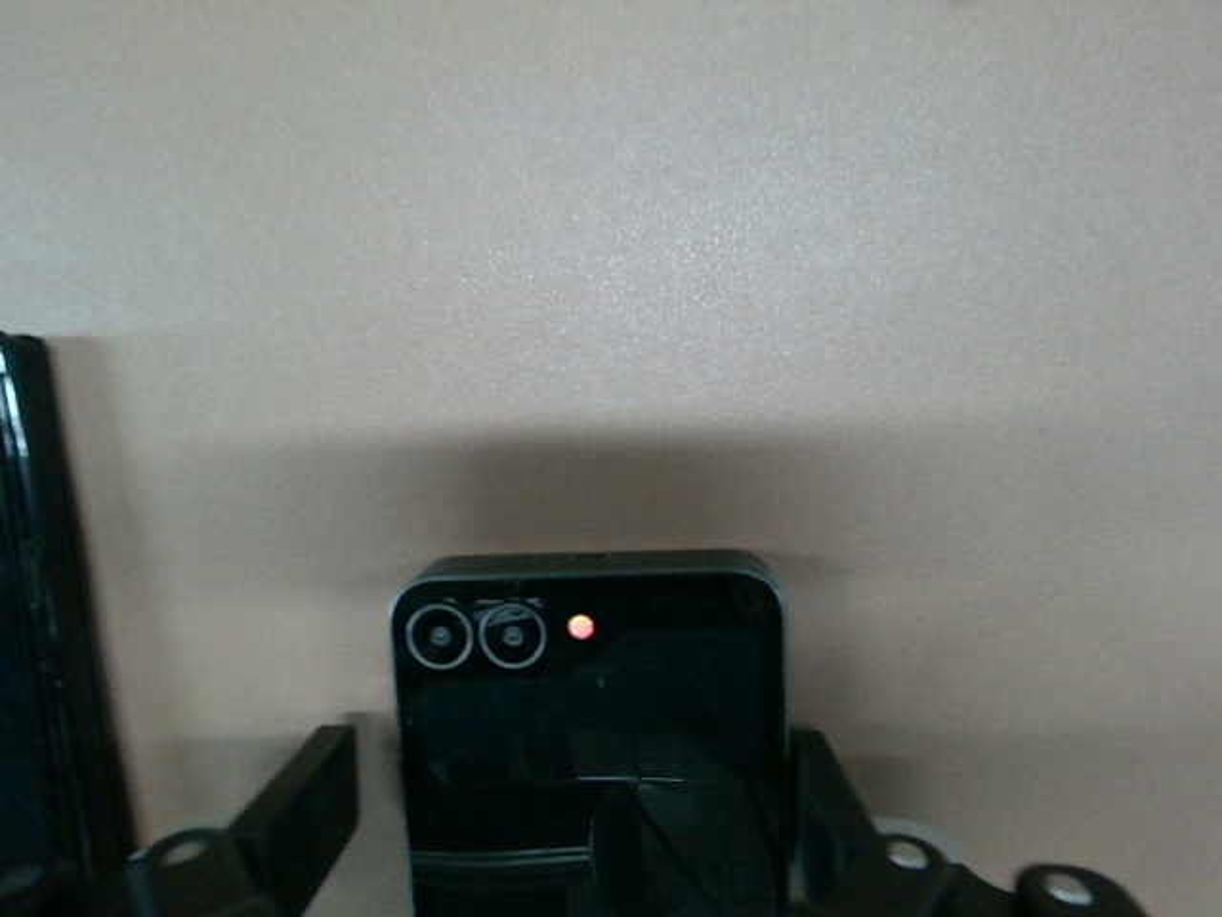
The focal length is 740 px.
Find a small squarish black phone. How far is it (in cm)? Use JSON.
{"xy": [592, 698], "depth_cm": 12.8}
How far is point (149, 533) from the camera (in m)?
0.147
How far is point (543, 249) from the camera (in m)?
0.136
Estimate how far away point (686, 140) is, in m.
0.133
